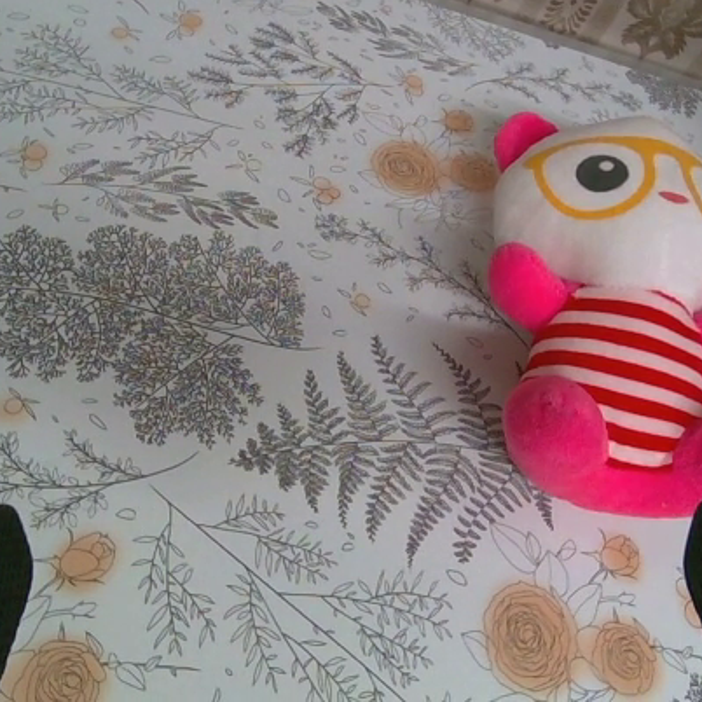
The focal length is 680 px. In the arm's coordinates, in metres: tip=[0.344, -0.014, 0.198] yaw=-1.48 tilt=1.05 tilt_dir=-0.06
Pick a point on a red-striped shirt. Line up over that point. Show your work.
Red-striped shirt: pixel (634, 318)
Where the gripper would land: (228, 654)
Error right in the image ≈ 0.149 m
Error up in the image ≈ 0.116 m
Image right, in the arm's axes = (cos(yaw), sin(yaw)) = (cos(-1.48), sin(-1.48)) = (0.091, -0.996)
Image up, in the arm's axes = (-sin(yaw), cos(yaw)) = (0.996, 0.091)
Move = error right × image right + error up × image up = 0.149 × (0.091, -0.996) + 0.116 × (0.996, 0.091) = (0.129, -0.138) m
Target = tip + move = (0.344, -0.014) + (0.129, -0.138) = (0.473, -0.152) m
Distance to move = √(0.129² + (-0.138)²) = 0.189 m
Lined up already (within 0.02 m)? 0.189 ≥ 0.02, so no
